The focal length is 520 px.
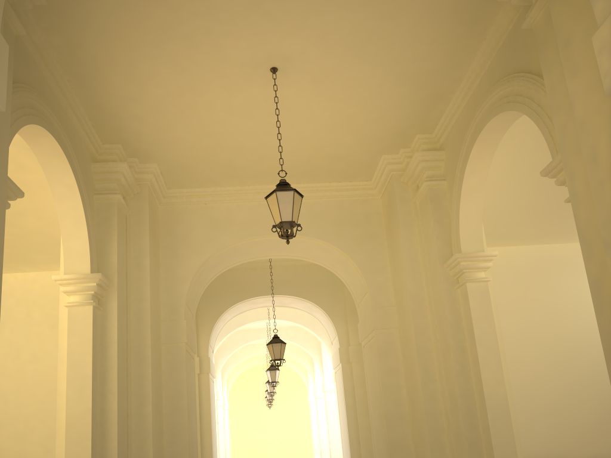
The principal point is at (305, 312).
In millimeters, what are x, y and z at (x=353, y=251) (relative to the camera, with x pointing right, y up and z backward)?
(958, 1216, -10417)

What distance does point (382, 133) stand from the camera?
8.91m

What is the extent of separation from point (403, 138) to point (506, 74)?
2.60 meters

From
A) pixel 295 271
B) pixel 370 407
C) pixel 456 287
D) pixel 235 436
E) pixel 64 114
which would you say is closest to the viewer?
pixel 64 114

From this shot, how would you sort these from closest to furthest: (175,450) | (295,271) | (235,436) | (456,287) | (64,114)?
(64,114), (456,287), (175,450), (295,271), (235,436)

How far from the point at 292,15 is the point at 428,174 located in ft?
12.3

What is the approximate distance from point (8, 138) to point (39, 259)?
385 inches

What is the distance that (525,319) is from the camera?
49.7ft

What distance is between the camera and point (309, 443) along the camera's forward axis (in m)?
35.4

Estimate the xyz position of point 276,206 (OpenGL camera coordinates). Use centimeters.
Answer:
(-36, 133, -654)

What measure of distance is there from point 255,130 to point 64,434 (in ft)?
18.1

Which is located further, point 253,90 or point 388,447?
point 388,447

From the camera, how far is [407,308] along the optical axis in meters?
9.35

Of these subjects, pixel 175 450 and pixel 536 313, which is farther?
pixel 536 313

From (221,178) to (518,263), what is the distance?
32.1ft

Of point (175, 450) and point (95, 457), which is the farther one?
point (175, 450)

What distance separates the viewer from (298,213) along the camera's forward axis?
21.8ft

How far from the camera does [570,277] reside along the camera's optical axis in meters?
15.6

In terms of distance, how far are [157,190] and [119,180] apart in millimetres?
1285

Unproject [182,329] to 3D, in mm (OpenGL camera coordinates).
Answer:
(-2298, -320, -9744)

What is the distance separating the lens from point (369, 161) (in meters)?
9.82

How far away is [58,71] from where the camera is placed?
6.74 metres

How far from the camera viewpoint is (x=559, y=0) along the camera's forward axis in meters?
4.41
